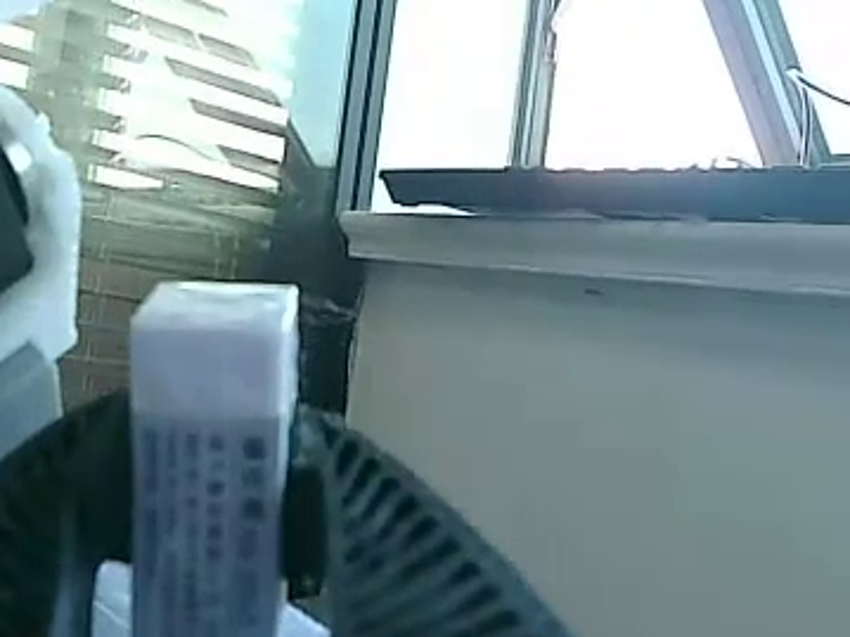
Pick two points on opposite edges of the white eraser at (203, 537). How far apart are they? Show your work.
True size ~ 1.6 cm
Endpoints: (133, 537), (282, 537)
Size in pixels = 282 - 133 = 149 px
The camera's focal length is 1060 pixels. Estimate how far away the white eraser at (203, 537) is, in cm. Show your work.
Distance = focal length * true size / size in pixels = 1060 * 1.6 / 149 = 11.4 cm
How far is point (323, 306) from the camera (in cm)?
74.3
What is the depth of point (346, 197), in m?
0.728
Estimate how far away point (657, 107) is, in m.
0.912
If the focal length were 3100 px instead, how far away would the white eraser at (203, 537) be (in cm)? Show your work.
Distance = focal length * true size / size in pixels = 3100 * 1.6 / 149 = 33.3 cm
